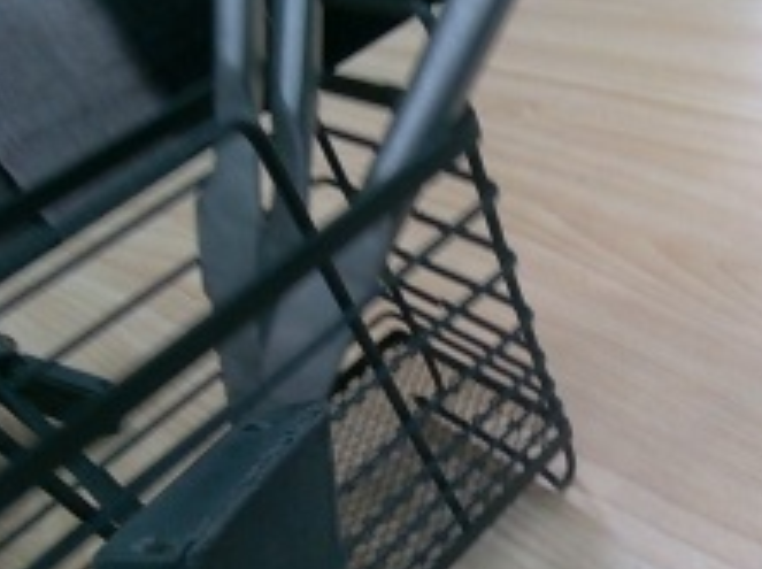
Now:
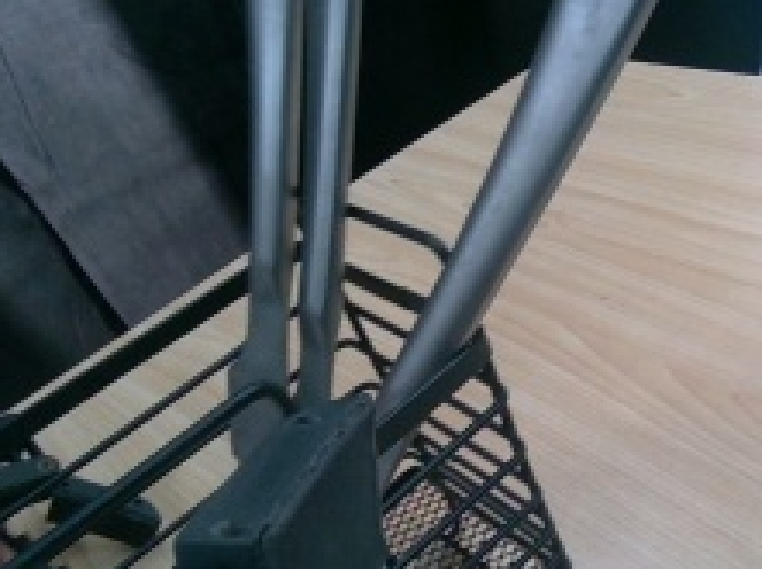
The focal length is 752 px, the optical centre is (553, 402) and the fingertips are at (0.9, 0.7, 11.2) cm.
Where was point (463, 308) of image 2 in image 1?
[452, 82]
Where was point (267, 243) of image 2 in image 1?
[240, 47]
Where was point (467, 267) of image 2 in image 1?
[452, 40]
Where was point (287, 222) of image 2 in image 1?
[255, 22]
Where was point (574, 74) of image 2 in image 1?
out of view
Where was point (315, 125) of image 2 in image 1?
out of view
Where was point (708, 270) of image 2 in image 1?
[689, 149]
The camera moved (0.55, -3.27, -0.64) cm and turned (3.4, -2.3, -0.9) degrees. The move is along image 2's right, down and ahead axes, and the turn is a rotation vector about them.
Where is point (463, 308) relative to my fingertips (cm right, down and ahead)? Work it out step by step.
In image 1: (452, 82)
Lens distortion: small
Without the rotation = (452, 82) rotated by (-3.4, 2.3, 0.9) degrees = (489, 133)
Parallax in y = 133 − 308 = -175 px
Pixels from centre = 133 − 402 = -269 px
Depth = (focal length × move down − pixels from centre × move ahead) / parallax = (752 × (-3.27) − (-269) × (-0.64)) / (-175) = (-2459.04 − 172.16) / (-175) = -2631.2 / (-175) = 15.0 cm
Right of the camera = (x − centre x) × depth / focal length = (463 − 553) × 15.0 / 752 = -1.8 cm
Down from the camera = (y − centre y) × depth / focal length = (308 − 402) × 15.0 / 752 = -1.9 cm
Offset = (right, down, depth) − fingertips = (-1.8, -1.9, 15.0) − (0.9, 0.7, 11.2) = (-2.7, -2.6, 3.8) cm
Between the fingers? no
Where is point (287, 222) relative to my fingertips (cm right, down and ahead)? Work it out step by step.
In image 1: (255, 22)
Lens distortion: small
Without the rotation = (255, 22) rotated by (-3.4, 2.3, 0.9) degrees = (302, 77)
Parallax in y = 77 − 222 = -145 px
Pixels from centre = 77 − 402 = -325 px
Depth = (focal length × move down − pixels from centre × move ahead) / parallax = (752 × (-3.27) − (-325) × (-0.64)) / (-145) = (-2459.04 − 208) / (-145) = -2667.04 / (-145) = 18.4 cm
Right of the camera = (x − centre x) × depth / focal length = (287 − 553) × 18.4 / 752 = -6.5 cm
Down from the camera = (y − centre y) × depth / focal length = (222 − 402) × 18.4 / 752 = -4.4 cm
Offset = (right, down, depth) − fingertips = (-6.5, -4.4, 18.4) − (0.9, 0.7, 11.2) = (-7.4, -5.1, 7.2) cm
Between the fingers? no
